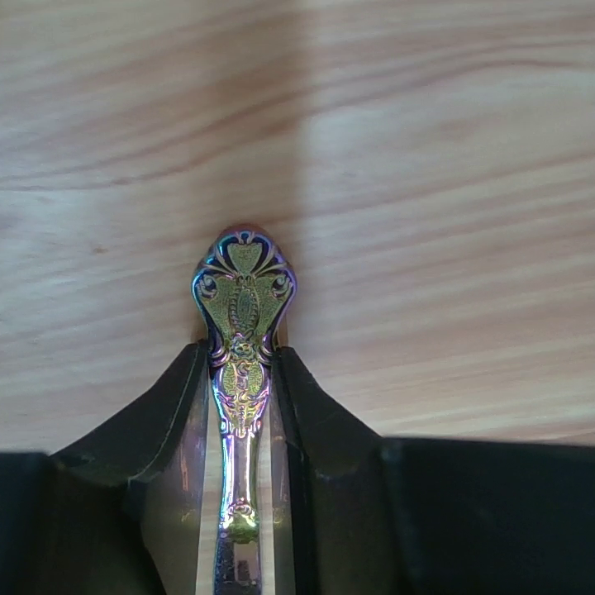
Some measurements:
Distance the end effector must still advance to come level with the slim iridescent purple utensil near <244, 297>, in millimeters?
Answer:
6 millimeters
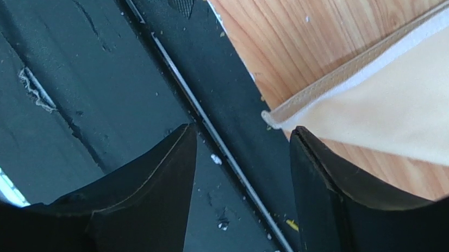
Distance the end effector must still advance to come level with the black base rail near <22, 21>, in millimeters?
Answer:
61 millimeters
